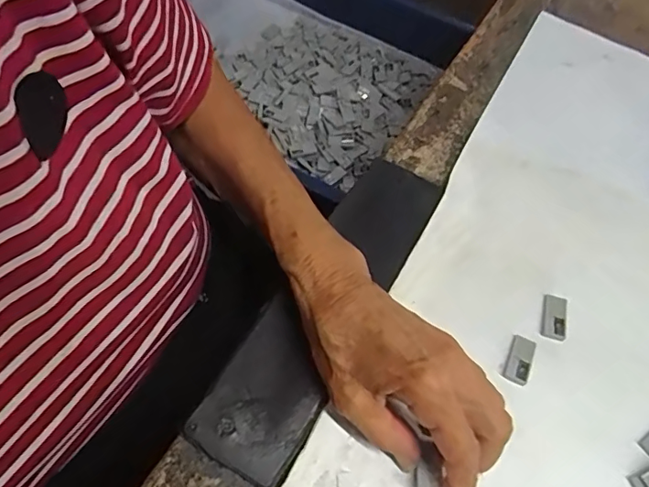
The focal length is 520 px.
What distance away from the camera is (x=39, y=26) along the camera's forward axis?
20.8 cm

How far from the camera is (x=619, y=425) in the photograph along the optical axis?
0.958ft

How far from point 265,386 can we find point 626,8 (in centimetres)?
50.3

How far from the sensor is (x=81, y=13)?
223 mm

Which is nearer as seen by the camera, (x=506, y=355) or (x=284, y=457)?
(x=284, y=457)

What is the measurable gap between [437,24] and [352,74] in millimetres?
128

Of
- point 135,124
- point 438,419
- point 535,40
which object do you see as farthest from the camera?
point 535,40

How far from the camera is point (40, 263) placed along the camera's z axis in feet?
0.731

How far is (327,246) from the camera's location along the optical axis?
0.280m

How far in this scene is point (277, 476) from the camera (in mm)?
260

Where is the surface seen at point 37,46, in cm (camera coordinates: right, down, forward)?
(-11.5, -7.9, 21.0)

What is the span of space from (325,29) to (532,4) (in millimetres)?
285

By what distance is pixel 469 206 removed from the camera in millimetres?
360

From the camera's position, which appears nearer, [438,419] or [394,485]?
[438,419]

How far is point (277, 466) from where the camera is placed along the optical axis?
26.2 centimetres

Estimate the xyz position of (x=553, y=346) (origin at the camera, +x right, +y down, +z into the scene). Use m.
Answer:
(0.140, 0.063, 0.313)

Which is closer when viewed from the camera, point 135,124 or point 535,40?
point 135,124

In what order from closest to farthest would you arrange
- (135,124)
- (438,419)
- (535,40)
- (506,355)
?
(438,419) → (135,124) → (506,355) → (535,40)

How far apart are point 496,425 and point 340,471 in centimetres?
8.6

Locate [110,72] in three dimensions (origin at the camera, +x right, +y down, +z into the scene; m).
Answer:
(-0.100, -0.080, 0.243)

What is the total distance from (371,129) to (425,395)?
1.323 feet

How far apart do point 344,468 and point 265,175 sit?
0.168 metres

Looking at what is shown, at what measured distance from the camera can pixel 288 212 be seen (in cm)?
28.6
